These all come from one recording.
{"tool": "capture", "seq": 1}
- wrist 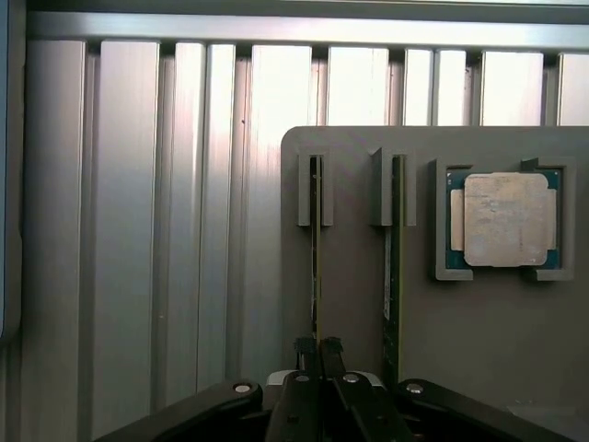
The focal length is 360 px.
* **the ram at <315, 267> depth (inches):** 6.8
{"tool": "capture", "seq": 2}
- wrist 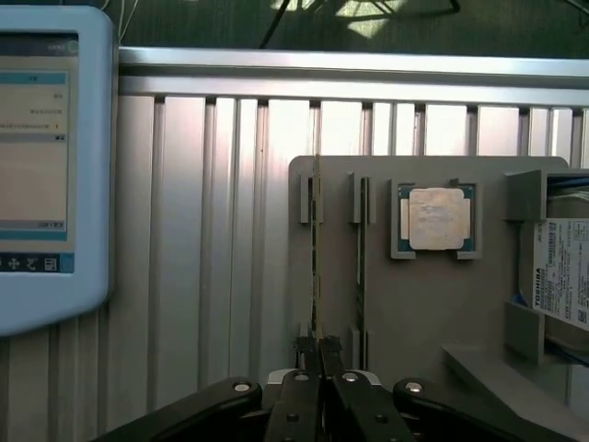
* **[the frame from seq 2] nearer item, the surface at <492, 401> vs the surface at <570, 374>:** surface at <492, 401>
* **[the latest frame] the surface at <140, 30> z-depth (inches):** 43.1
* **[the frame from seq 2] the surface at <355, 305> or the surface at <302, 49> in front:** surface at <355, 305>
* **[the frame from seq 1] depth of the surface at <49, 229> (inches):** 7.5
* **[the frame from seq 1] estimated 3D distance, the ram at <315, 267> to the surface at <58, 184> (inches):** 5.6
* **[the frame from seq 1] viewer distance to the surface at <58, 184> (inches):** 7.5
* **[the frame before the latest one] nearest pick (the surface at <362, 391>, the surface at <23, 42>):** surface at <362, 391>
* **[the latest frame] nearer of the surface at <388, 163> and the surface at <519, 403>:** surface at <519, 403>
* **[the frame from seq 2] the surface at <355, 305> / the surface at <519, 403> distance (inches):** 4.5
